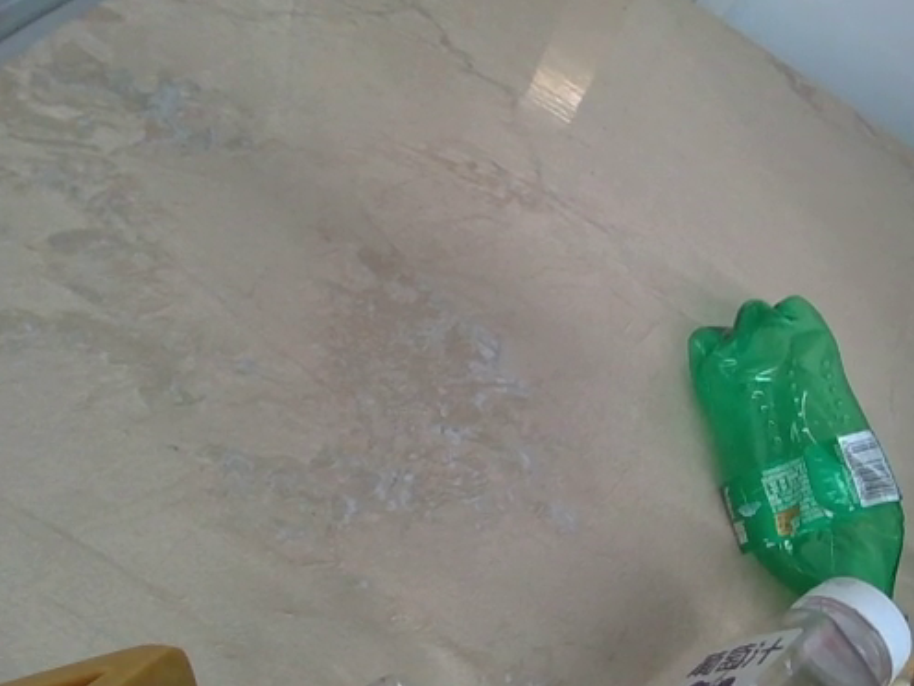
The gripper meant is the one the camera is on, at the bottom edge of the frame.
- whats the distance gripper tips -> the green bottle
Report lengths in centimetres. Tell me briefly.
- roughly 23 cm
